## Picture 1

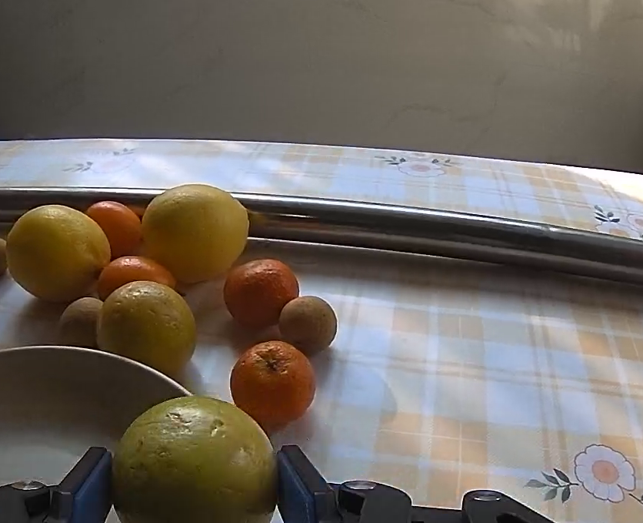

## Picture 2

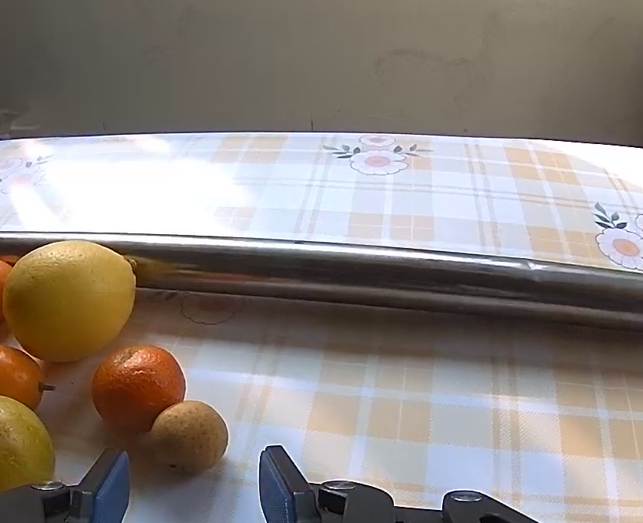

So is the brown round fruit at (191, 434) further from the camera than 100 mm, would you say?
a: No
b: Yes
b
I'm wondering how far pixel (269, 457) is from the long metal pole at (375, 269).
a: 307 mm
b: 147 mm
b
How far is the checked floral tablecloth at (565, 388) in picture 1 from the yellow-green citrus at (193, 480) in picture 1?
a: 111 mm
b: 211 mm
b
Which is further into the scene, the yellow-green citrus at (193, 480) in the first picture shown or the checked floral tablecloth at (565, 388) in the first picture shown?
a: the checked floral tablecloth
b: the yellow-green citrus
a
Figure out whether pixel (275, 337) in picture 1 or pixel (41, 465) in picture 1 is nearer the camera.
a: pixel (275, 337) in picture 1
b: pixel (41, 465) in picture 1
b
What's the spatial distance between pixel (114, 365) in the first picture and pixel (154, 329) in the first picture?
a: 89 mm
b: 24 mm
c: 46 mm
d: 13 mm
b
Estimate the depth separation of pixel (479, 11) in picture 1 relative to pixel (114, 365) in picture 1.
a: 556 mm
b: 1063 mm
b
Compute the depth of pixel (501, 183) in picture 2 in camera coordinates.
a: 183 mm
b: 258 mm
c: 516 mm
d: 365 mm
d
